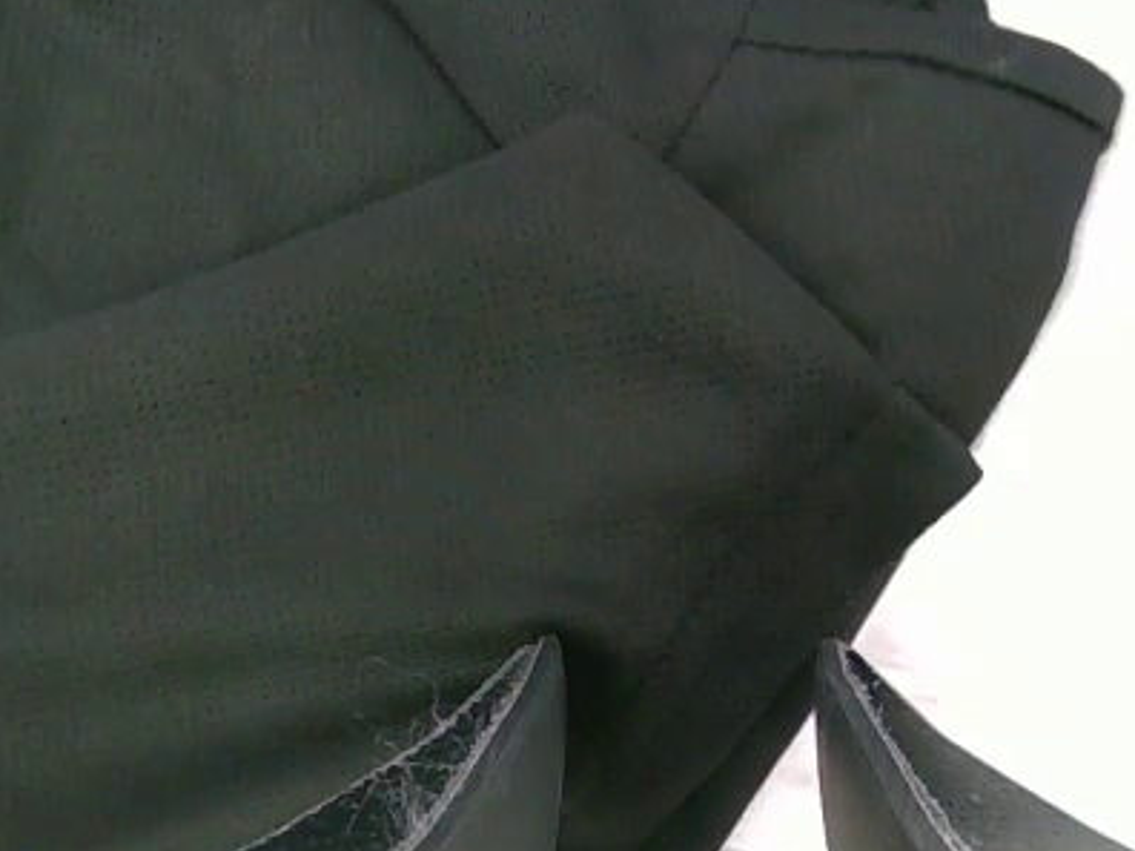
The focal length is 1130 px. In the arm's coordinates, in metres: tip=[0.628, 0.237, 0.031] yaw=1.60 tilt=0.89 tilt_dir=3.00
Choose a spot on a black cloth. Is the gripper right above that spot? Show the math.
Black cloth: at (368, 259)
Where the gripper would land: (681, 670)
Error right in the image ≈ -0.040 m
Error up in the image ≈ 0.054 m
Image right, in the arm's axes = (cos(yaw), sin(yaw)) = (cos(1.60), sin(1.60)) = (-0.029, 1.000)
Image up, in the arm's axes = (-sin(yaw), cos(yaw)) = (-1.000, -0.029)
Move = error right × image right + error up × image up = -0.040 × (-0.029, 1.000) + 0.054 × (-1.000, -0.029) = (-0.053, -0.042) m
New position = tip + move = (0.628, 0.237) + (-0.053, -0.042) = (0.575, 0.195) m
Length of the move = √((-0.053)² + (-0.042)²) = 0.068 m
Lined up (within 0.02 m)? 0.068 ≥ 0.02, so no
